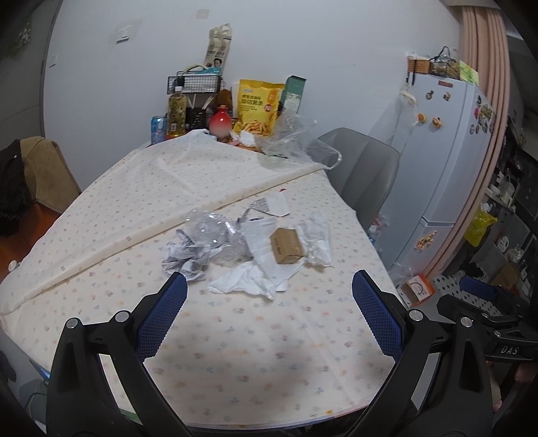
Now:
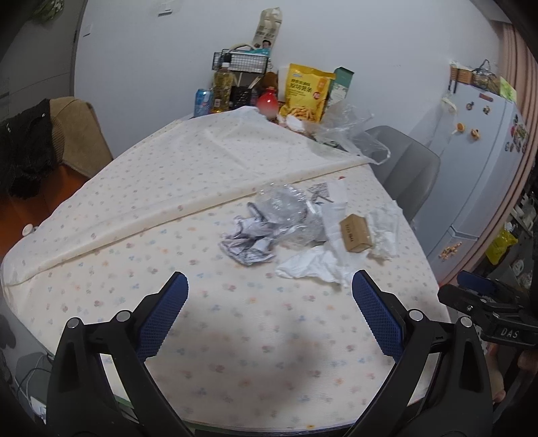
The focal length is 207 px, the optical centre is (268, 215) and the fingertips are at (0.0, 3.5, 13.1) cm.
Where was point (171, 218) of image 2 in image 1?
[123, 247]
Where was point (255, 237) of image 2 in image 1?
[183, 260]
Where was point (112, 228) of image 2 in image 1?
[77, 260]
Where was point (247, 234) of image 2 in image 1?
[175, 258]
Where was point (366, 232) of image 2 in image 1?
[294, 244]
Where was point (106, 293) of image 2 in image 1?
[76, 314]
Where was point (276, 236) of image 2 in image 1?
[198, 257]
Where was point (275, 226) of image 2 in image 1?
[197, 249]
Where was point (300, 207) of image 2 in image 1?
[221, 229]
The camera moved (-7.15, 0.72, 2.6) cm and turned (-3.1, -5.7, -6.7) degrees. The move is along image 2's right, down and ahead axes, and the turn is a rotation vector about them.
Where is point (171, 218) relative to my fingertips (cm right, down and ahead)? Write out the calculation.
Match in image 1: (123, 247)
Lens distortion: too large to triangulate
Estimated depth ≈ 25.8 cm
Right of the camera ≈ -13.1 cm
Down from the camera ≈ 0.4 cm
Offset = (right, down, depth) - fingertips = (-13.1, 0.4, 25.8) - (0.0, 3.5, 13.1) = (-13.1, -3.1, 12.7) cm
Between the fingers? no
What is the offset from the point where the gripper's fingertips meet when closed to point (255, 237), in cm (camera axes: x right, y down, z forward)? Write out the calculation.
Match in image 1: (183, 260)
Lens distortion: too large to triangulate
Estimated depth ≈ 21.8 cm
Right of the camera = (x - centre x) * depth / focal length = (255 - 268) * 21.8 / 207 = -1.4 cm
Down from the camera = (y - centre y) * depth / focal length = (237 - 215) * 21.8 / 207 = 2.3 cm
Offset = (right, down, depth) - fingertips = (-1.4, 2.3, 21.8) - (0.0, 3.5, 13.1) = (-1.4, -1.2, 8.7) cm
Between the fingers? no
